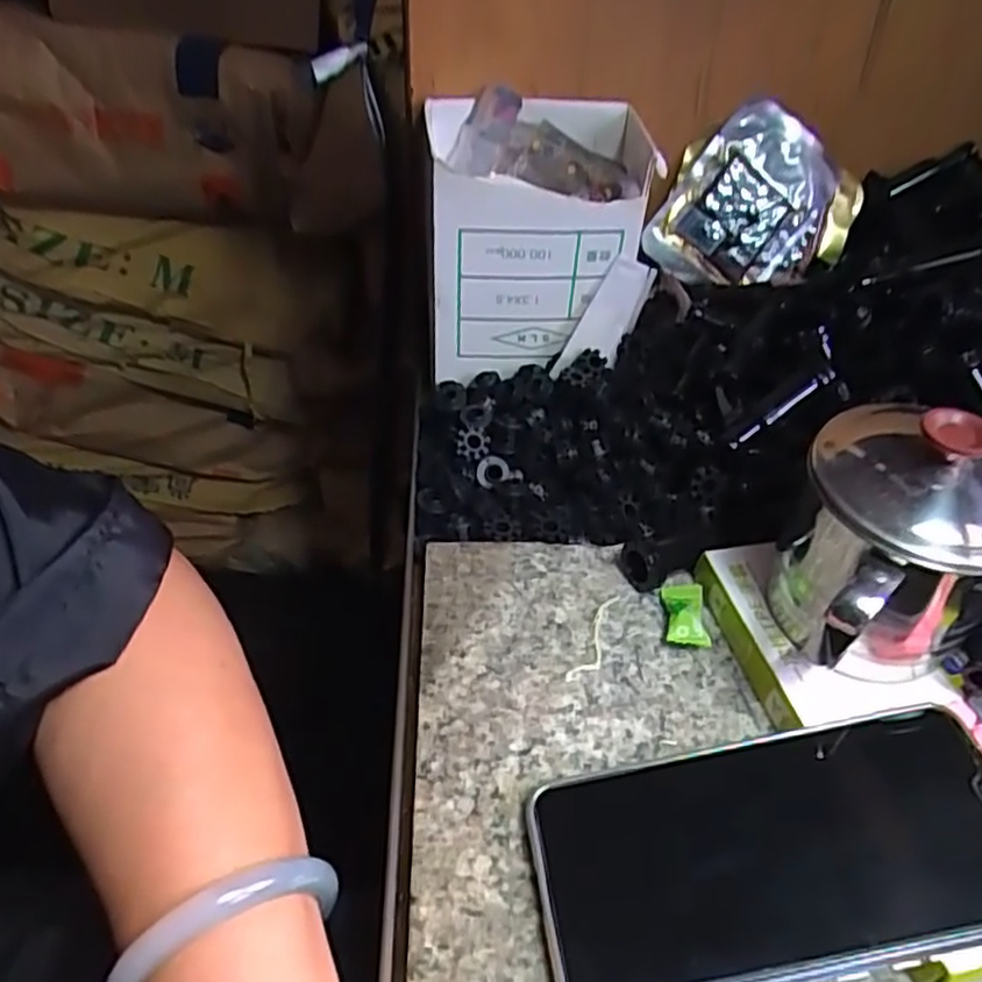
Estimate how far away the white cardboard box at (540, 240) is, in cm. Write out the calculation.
Edge pixels: (540, 97), (540, 366)
Actual size ≈ 15.7 cm
Apparent size = 366 − 97 = 269 px
Focal length ≈ 770 px
Distance from the camera = focal length × actual size / apparent size = 770 × 15.7 / 269 = 44.9 cm
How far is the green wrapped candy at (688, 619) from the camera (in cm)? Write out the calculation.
Edge pixels: (685, 583), (685, 647)
Actual size ≈ 2.9 cm
Apparent size = 647 − 583 = 64 px
Distance from the camera = focal length × actual size / apparent size = 770 × 2.9 / 64 = 34.9 cm
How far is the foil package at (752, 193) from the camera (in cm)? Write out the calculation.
Edge pixels: (652, 217), (857, 215)
Actual size ≈ 12.4 cm
Apparent size = √((857 − 652)² + (217 − 215)²) = 205 px
Distance from the camera = focal length × actual size / apparent size = 770 × 12.4 / 205 = 46.6 cm
